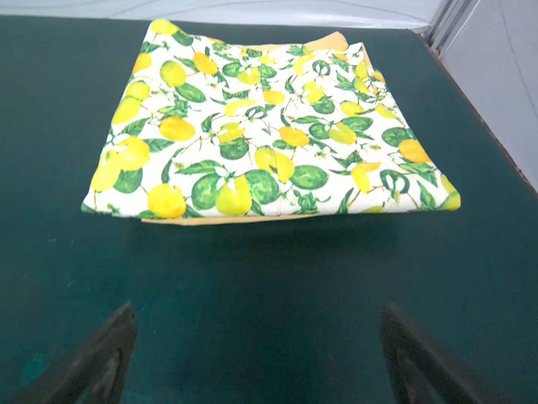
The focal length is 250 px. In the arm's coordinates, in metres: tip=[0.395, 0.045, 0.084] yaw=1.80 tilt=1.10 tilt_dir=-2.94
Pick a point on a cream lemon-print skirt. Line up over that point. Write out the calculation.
Cream lemon-print skirt: at (267, 124)
Spot straight below the gripper: (245, 339)
Offset right in the picture ≈ 0.014 m
Offset up in the picture ≈ 0.132 m
Picture right, in the arm's axes = (cos(yaw), sin(yaw)) = (cos(1.80), sin(1.80)) = (-0.227, 0.974)
Picture up, in the arm's axes = (-sin(yaw), cos(yaw)) = (-0.974, -0.227)
Move = offset right · picture right + offset up · picture up = 0.014 · (-0.227, 0.974) + 0.132 · (-0.974, -0.227) = (-0.132, -0.016) m
Goal = tip + move = (0.395, 0.045) + (-0.132, -0.016) = (0.263, 0.029) m
Length of the move = √((-0.132)² + (-0.016)²) = 0.133 m
Lined up before the move (within 0.02 m)? 0.133 ≥ 0.02, so no
